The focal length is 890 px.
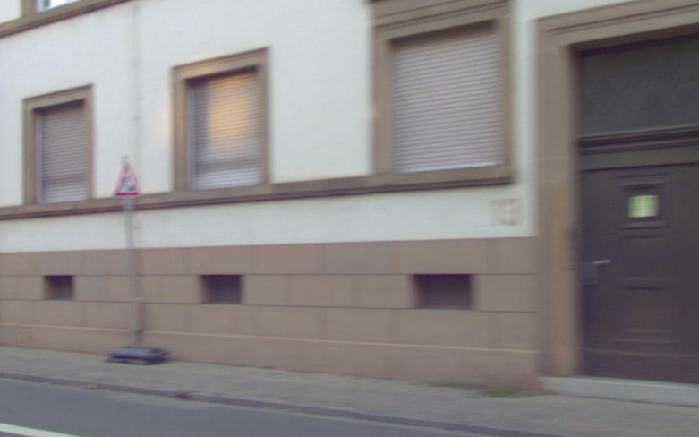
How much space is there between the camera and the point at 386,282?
11182 mm

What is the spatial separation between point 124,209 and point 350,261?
400 centimetres

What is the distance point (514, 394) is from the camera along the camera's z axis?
10.0 meters

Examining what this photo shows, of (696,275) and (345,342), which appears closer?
(696,275)

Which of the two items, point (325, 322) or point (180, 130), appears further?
point (180, 130)

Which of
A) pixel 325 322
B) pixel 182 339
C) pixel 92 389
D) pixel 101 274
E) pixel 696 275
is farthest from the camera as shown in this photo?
pixel 101 274

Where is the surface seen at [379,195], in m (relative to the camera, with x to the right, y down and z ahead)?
(0.34, -0.27, 11.26)

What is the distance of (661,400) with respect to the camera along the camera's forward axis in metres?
9.52

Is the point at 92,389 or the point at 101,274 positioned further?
the point at 101,274

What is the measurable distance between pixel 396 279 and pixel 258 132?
2.96 metres

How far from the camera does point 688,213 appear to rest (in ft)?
32.2

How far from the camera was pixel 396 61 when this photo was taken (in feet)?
37.5

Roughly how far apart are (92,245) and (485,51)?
22.1 feet

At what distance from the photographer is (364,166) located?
11385 millimetres

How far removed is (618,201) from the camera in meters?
10.2

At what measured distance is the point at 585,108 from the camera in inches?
409

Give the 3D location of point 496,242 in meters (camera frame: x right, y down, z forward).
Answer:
(1.59, 0.27, 10.50)

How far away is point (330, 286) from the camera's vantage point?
11.6m

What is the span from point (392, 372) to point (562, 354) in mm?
2025

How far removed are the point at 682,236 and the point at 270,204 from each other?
4899 millimetres

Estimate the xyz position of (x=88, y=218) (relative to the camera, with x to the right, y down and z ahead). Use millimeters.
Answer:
(-4190, -21, 13927)

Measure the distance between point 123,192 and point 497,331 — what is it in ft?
18.3

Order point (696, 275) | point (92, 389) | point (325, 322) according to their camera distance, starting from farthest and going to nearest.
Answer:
point (325, 322), point (92, 389), point (696, 275)
